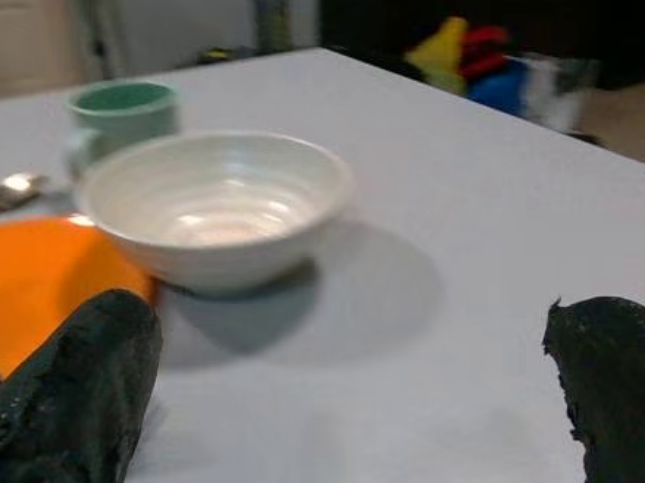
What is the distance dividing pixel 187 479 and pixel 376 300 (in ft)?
0.508

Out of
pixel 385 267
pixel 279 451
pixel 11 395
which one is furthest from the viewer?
pixel 385 267

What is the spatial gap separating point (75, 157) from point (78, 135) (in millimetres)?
16

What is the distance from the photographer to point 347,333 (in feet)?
1.077

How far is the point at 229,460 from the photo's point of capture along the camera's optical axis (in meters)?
0.255

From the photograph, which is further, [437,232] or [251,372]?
[437,232]

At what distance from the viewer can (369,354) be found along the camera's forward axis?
0.314 m

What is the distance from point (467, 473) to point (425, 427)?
2.9 cm

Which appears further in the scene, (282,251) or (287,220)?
(287,220)

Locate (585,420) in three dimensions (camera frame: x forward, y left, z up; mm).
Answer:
(90, -40, -27)

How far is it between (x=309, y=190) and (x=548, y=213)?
18.6 centimetres

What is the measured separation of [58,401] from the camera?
2.61 inches

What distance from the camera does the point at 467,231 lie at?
1.390 feet

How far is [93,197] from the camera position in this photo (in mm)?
359

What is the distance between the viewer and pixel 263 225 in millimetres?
396

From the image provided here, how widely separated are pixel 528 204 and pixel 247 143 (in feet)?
0.708

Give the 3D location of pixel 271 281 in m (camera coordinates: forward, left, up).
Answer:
(0.371, 0.032, -0.025)

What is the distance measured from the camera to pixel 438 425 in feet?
0.894

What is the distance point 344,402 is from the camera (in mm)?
285

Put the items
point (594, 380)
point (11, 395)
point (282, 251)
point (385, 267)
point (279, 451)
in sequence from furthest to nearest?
1. point (385, 267)
2. point (282, 251)
3. point (279, 451)
4. point (594, 380)
5. point (11, 395)

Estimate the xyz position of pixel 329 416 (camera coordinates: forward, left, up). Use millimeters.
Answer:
(277, -3, -82)

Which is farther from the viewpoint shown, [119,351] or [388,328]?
[388,328]
